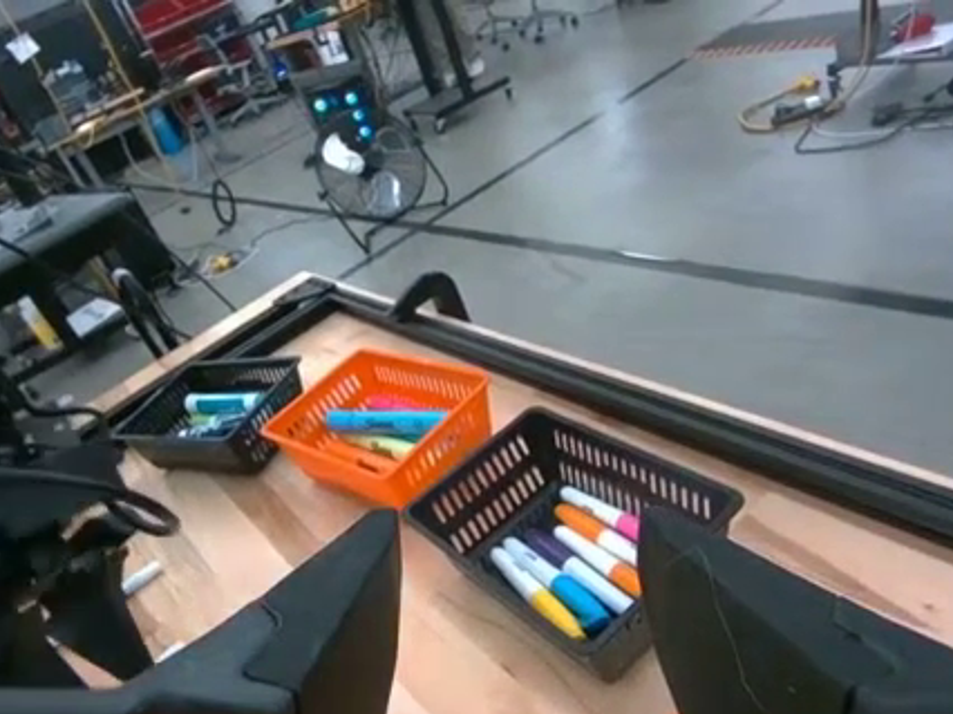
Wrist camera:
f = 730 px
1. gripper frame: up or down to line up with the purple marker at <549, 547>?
Move the gripper down.
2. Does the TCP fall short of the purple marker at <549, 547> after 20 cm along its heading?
Yes.
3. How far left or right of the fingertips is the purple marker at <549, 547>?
I'd say 1.8 in right.
